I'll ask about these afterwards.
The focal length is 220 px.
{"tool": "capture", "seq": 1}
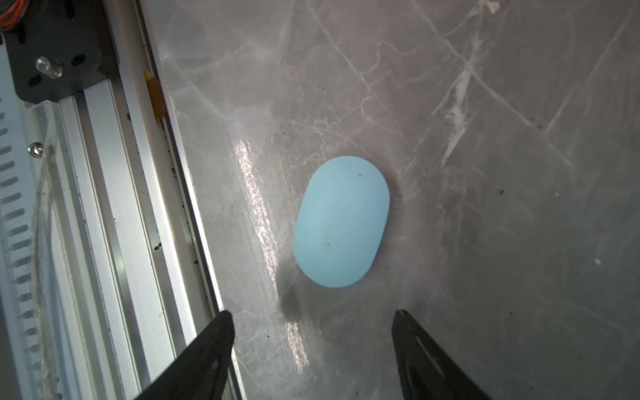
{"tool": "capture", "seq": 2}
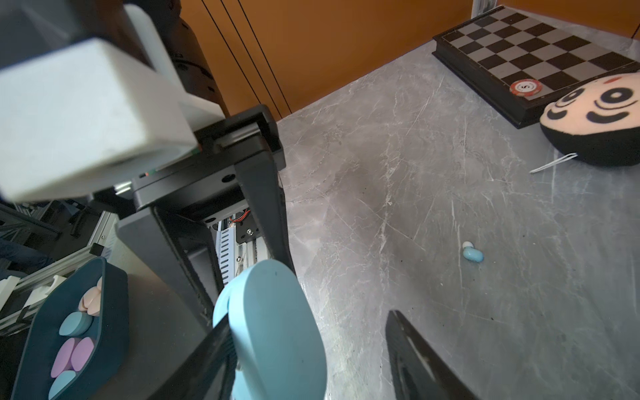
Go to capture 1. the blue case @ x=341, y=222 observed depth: 10.4 cm
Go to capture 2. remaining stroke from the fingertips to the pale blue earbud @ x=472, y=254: 16.0 cm
